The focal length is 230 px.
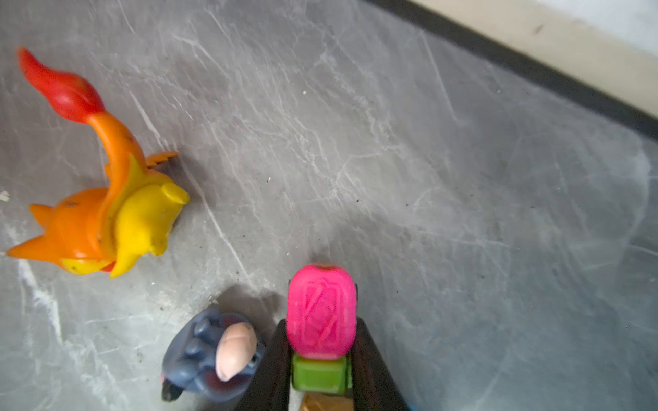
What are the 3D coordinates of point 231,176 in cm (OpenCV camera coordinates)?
(-5.1, -1.2, 13.3)

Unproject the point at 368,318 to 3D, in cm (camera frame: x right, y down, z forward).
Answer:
(2.6, 6.1, 12.6)

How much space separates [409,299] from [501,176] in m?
0.085

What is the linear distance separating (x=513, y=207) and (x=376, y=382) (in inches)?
4.86

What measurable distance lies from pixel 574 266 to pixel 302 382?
0.156 m

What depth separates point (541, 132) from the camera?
13.4 centimetres

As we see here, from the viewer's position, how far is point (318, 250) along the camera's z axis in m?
0.129

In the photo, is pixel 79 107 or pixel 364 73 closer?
pixel 79 107

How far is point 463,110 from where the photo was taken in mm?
135

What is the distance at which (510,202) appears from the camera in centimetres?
13.1

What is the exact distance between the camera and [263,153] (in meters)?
0.134

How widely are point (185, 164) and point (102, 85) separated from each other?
0.228ft

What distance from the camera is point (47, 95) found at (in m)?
0.072

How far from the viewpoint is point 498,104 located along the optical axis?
0.135 meters

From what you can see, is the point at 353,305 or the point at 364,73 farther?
the point at 364,73

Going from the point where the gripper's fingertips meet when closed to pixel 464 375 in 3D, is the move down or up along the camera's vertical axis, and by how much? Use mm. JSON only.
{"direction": "down", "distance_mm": 38}

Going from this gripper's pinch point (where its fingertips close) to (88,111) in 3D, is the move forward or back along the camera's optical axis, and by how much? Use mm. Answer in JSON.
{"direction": "back", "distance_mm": 18}

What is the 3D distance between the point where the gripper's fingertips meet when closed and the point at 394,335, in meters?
0.055

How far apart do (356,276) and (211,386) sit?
80 millimetres

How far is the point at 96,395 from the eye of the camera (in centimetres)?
12.5

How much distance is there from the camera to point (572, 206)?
130mm

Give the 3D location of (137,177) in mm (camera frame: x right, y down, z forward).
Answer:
(-74, -8, 93)

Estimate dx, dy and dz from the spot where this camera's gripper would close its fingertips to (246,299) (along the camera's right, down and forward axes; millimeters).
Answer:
(-40, 1, 33)

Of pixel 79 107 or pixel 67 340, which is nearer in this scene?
pixel 79 107

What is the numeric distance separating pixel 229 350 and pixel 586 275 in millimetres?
190
